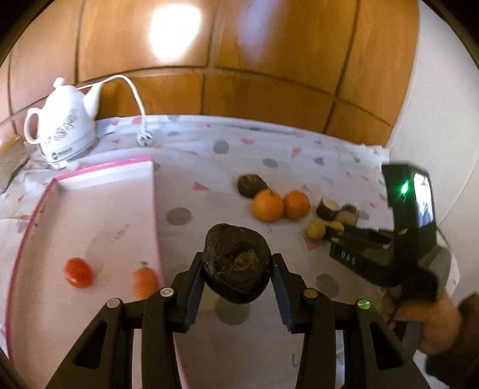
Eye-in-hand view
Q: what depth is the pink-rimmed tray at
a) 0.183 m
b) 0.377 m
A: a
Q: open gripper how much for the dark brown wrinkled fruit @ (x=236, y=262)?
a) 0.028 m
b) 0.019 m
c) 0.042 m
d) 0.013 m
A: c
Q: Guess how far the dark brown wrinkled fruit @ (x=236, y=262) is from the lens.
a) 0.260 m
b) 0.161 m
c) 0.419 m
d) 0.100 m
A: d
